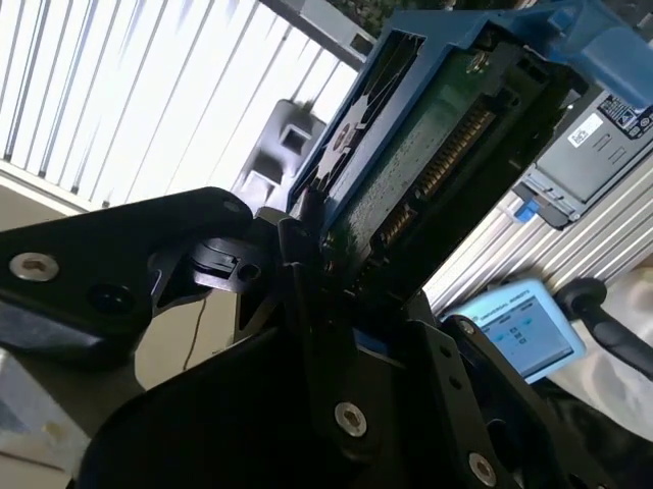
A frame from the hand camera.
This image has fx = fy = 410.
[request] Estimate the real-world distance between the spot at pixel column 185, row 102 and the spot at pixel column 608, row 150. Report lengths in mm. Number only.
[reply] 429
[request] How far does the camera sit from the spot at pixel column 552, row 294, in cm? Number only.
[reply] 61.4
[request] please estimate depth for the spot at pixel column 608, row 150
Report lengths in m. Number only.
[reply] 0.331
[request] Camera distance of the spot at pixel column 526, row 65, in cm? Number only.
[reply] 9.0
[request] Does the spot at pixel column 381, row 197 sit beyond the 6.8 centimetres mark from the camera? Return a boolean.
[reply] True
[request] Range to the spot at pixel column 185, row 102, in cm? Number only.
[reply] 46.8
